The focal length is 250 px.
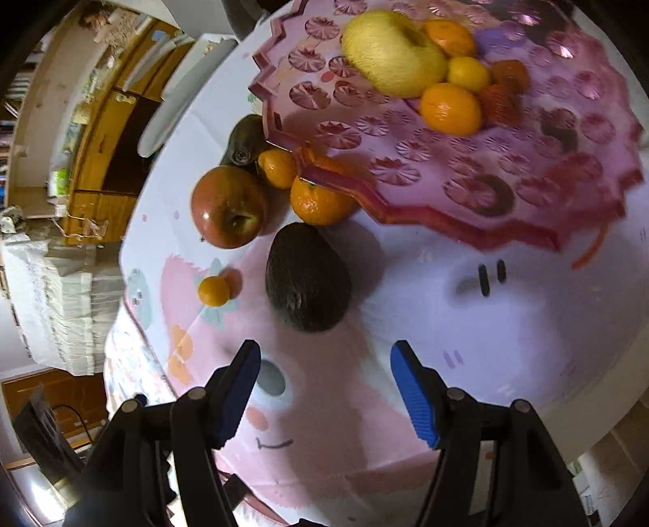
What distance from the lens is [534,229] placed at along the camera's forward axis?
0.241 ft

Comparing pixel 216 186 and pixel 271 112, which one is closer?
pixel 271 112

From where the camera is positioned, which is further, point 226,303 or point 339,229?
point 226,303

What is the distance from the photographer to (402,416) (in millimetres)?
177

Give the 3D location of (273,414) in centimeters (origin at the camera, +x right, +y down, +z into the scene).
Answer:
(-5.7, 14.6, 23.6)

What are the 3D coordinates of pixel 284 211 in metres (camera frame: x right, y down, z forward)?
(-0.035, -0.058, 0.203)

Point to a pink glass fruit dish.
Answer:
(465, 170)

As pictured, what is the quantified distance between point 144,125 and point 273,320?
130.2 centimetres

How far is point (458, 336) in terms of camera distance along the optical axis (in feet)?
0.508

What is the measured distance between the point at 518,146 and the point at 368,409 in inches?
9.27

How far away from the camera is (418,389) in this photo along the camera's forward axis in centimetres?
7.9

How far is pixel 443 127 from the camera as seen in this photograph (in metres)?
0.118

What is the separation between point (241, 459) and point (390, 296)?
0.326 metres

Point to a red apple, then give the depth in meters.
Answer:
(226,207), 0.162 meters

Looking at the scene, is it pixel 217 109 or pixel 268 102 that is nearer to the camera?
pixel 268 102

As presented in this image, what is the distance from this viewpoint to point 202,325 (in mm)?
268

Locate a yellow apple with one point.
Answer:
[390, 53]

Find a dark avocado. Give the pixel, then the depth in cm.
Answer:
(308, 279), 14.6 cm

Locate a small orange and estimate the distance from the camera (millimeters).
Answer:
(213,290), 219 millimeters

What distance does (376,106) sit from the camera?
0.481 ft

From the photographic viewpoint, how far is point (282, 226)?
0.205 m

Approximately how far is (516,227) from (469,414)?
74 millimetres
